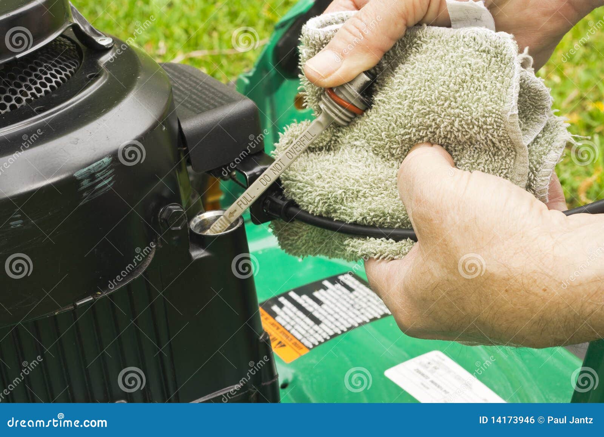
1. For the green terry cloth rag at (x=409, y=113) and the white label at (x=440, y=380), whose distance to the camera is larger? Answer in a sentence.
As for the green terry cloth rag at (x=409, y=113) and the white label at (x=440, y=380), the farther away is the white label.
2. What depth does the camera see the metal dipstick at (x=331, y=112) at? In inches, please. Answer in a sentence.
Relative to the camera, the metal dipstick at (x=331, y=112) sits at a depth of 20.2 inches.
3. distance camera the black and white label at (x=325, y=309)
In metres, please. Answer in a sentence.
Seen from the camera, the black and white label at (x=325, y=309) lies at a depth of 0.699 metres.
